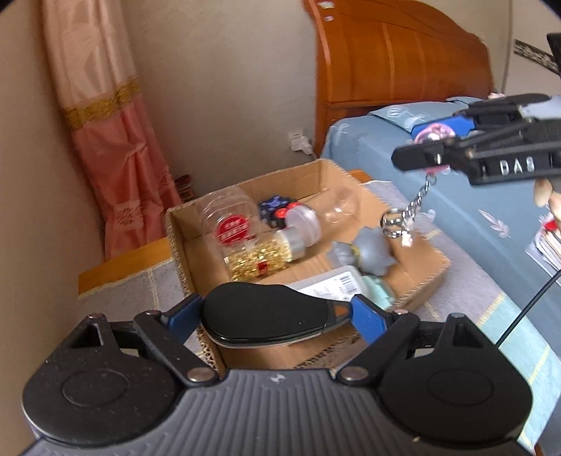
Query: Along the optical axis, what's the offset from the flat black oval case at 270,317 to the blue sheet at 466,207?
Result: Estimated 450 mm.
Query: Along the optical axis, what's the offset from the point at 474,182 to the wooden headboard at 393,67?
Result: Estimated 822 mm.
Query: Along the optical axis, what's the offset from the white bottle at 333,286 to the red label at 232,231?
Result: Estimated 87 mm.
Query: Along the optical axis, what's the offset from the point at 77,308 to the point at 195,41?
Result: Estimated 432 mm.
